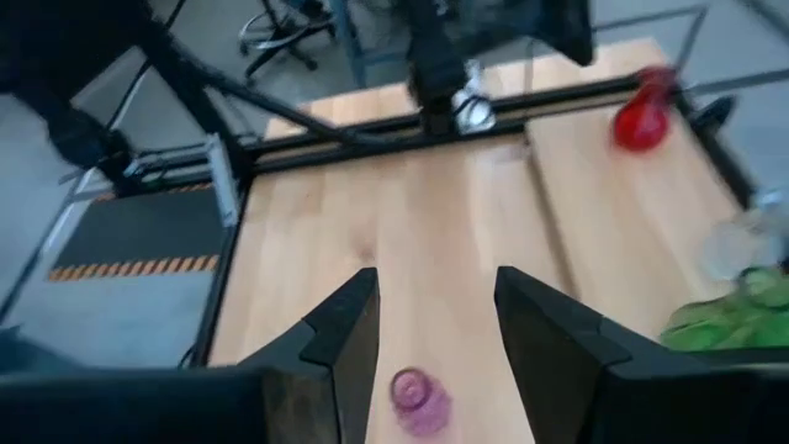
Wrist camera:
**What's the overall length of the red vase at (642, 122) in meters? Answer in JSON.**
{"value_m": 0.105}

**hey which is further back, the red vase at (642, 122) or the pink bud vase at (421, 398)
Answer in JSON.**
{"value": "red vase"}

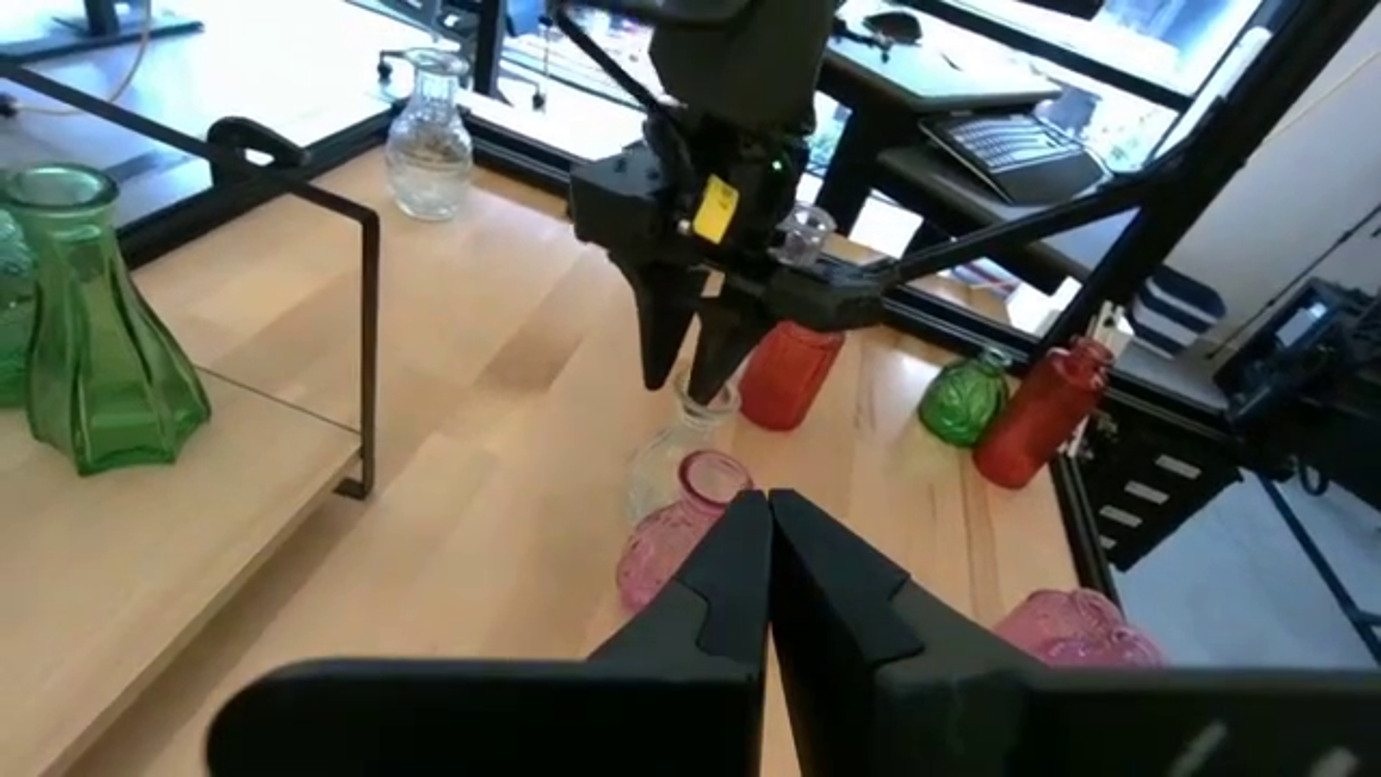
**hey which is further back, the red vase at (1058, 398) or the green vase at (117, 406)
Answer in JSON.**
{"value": "red vase"}

